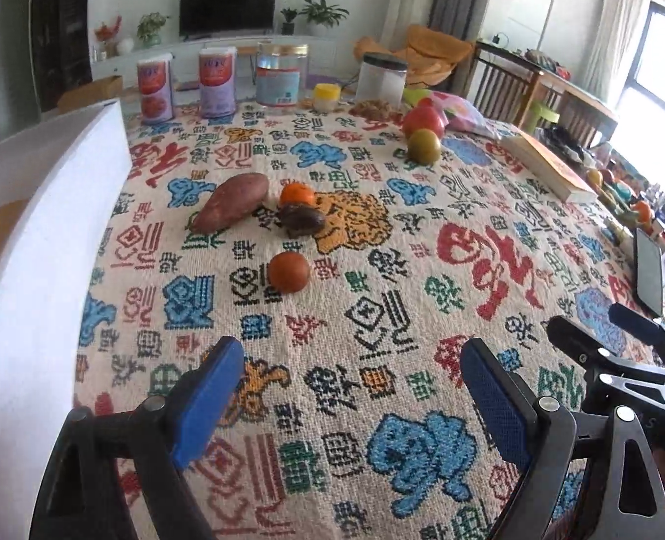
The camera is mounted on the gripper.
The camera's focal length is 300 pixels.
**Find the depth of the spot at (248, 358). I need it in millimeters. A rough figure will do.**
Approx. 194 millimeters.

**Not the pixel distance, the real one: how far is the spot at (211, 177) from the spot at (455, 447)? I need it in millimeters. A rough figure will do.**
Approx. 351 millimeters.

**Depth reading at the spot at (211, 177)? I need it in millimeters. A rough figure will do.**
Approx. 320 millimeters.

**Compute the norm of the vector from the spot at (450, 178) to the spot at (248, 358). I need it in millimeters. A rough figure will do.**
Approx. 338 millimeters.

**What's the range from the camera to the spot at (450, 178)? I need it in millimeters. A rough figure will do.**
Approx. 377 millimeters.

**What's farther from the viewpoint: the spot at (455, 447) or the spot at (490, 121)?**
The spot at (490, 121).

